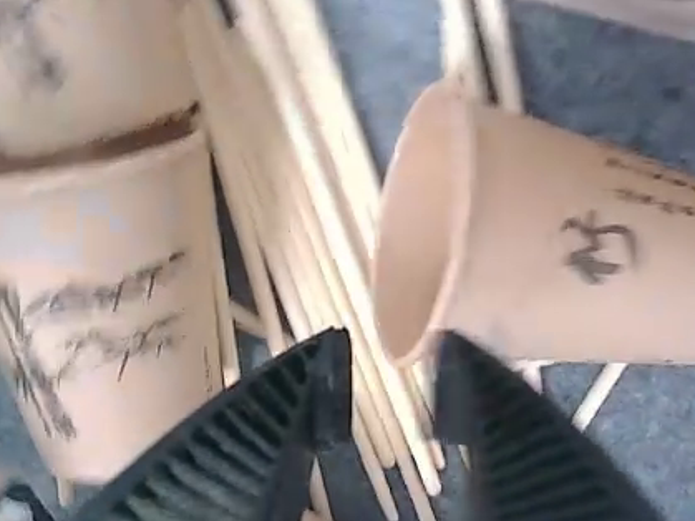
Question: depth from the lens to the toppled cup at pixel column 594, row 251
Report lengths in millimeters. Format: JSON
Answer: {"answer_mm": 160}

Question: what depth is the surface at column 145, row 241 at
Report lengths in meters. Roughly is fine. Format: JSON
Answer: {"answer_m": 0.19}

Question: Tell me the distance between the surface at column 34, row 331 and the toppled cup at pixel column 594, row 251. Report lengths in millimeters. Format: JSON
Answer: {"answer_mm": 135}

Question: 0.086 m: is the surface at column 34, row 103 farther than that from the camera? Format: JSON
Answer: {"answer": true}

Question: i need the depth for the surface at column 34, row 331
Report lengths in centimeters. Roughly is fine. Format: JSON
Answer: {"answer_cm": 19}

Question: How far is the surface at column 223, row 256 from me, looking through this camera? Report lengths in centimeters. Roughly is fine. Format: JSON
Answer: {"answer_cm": 25}

